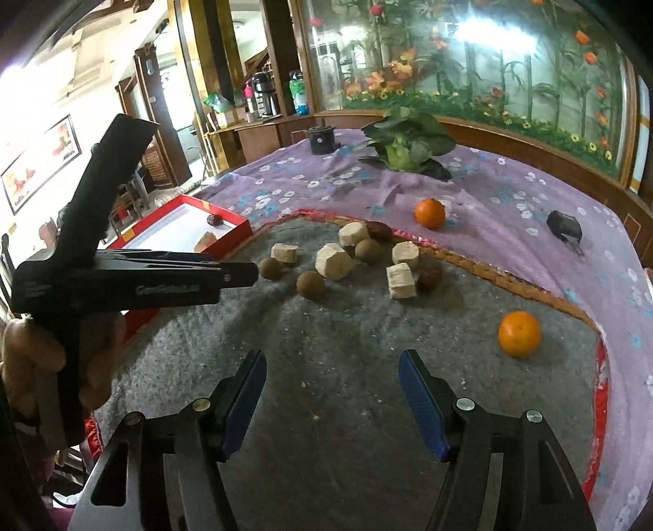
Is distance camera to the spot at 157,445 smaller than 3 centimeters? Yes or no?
No
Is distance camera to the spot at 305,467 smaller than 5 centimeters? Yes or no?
No
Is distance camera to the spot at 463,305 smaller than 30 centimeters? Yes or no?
Yes
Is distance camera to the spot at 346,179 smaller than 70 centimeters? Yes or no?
Yes
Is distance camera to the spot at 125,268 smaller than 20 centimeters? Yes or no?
Yes
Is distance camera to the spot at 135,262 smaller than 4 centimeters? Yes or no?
No
